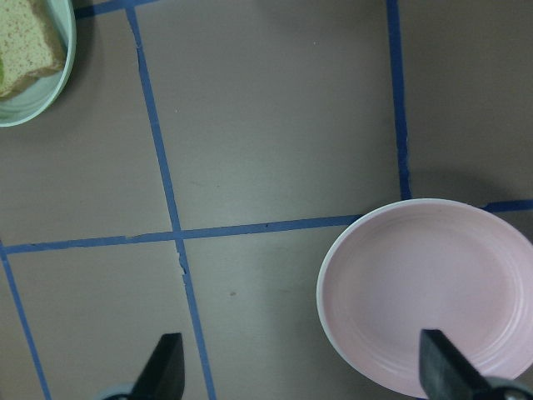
1. Does the pink plate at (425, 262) sit on the left-hand side of the gripper in this picture? (yes/no)
no
2. how far ahead along the gripper direction is the pink plate
I need it in mm. Answer in a sentence.
Only counting the approach direction, the pink plate is forward of the fingertip plane by 214 millimetres.
